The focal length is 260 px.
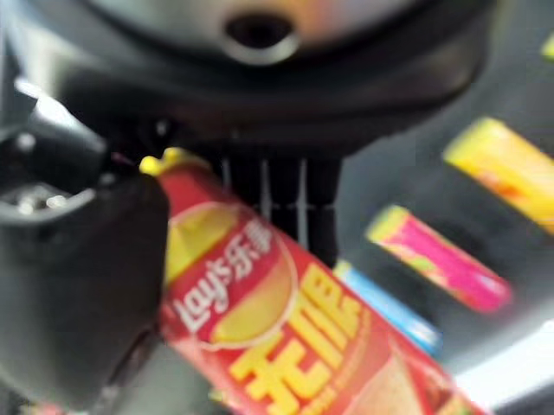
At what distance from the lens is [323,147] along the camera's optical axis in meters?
0.073

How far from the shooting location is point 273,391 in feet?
0.239

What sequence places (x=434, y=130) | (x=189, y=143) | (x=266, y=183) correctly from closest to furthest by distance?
1. (x=189, y=143)
2. (x=266, y=183)
3. (x=434, y=130)

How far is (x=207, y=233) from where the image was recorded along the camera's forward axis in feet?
0.255

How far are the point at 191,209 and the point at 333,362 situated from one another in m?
0.063

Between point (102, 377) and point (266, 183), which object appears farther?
point (266, 183)

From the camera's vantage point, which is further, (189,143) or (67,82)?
(189,143)

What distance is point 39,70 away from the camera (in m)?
0.046

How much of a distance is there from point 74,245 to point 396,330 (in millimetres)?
97

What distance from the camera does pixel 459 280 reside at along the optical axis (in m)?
0.328

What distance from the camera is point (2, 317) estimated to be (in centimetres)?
4.7

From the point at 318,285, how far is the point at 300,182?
0.062 meters

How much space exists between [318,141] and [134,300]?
0.059m

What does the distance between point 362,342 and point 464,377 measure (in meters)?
0.381

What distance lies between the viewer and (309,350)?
77 millimetres

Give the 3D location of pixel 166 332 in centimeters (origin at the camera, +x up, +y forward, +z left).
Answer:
(-3.3, 7.3, 3.1)

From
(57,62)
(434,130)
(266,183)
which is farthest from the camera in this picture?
(434,130)

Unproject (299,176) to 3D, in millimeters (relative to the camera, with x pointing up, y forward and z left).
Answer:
(19, 126, -12)

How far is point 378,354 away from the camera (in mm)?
82

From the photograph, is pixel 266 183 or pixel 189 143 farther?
pixel 266 183

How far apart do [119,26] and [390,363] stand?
107 millimetres

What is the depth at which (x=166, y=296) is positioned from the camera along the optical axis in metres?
0.072

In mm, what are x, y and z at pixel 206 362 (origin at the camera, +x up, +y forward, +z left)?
(-41, 73, 19)
